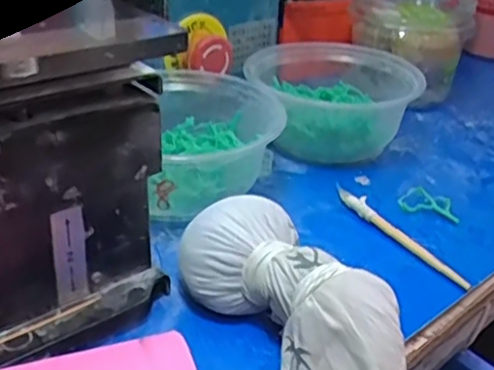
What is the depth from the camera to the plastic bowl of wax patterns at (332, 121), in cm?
50.2
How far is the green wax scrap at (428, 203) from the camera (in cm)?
43.0
